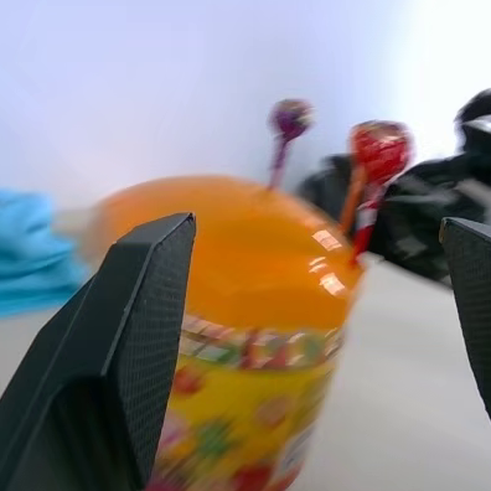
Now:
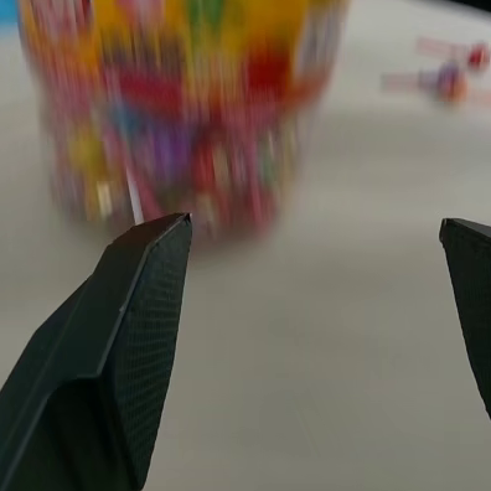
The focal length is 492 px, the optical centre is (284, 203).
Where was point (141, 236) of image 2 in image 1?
on the gripper
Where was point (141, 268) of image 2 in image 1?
on the gripper
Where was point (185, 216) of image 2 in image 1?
on the gripper
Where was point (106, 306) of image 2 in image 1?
on the gripper
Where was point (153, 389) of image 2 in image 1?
on the gripper
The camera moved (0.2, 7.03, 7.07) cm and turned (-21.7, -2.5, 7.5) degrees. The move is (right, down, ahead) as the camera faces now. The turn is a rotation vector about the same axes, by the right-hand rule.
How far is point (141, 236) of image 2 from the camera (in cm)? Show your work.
Match in image 1: it moves with the camera, so can't triangulate
Estimated depth ≈ 8.2 cm
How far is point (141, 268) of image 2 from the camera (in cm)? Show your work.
Match in image 1: it moves with the camera, so can't triangulate
Estimated depth ≈ 7.2 cm
